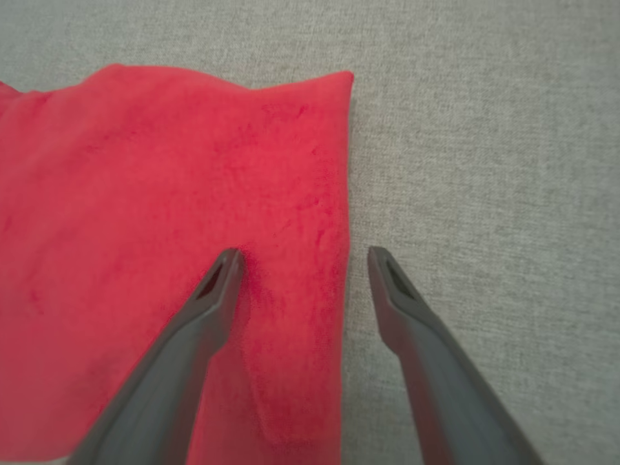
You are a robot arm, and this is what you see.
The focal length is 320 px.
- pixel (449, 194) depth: 12 centimetres.
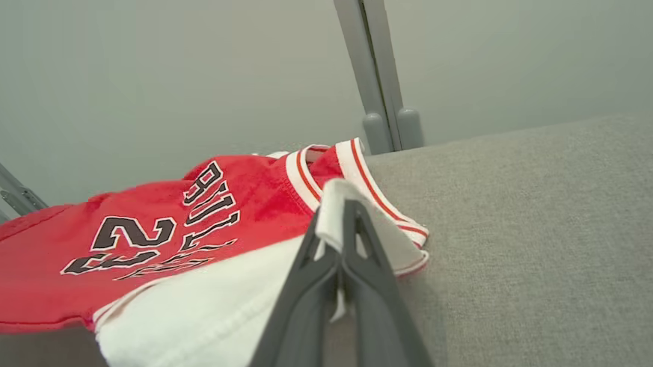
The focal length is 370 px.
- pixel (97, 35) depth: 68 centimetres.
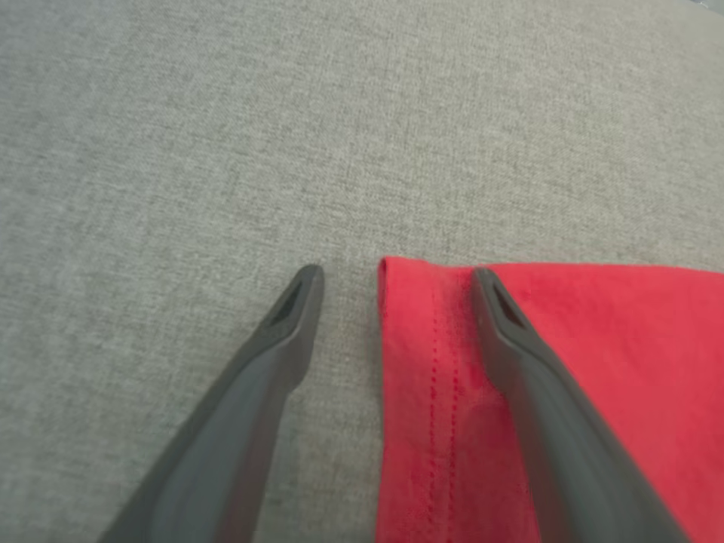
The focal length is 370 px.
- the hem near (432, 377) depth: 9 centimetres.
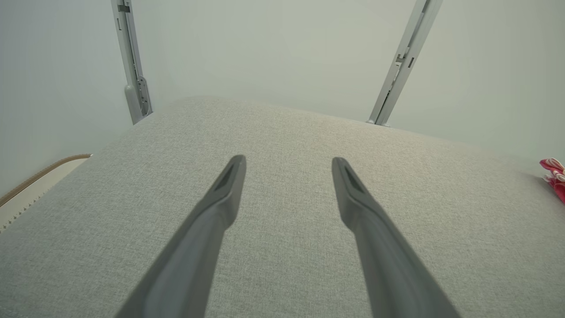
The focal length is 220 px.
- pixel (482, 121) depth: 81 centimetres.
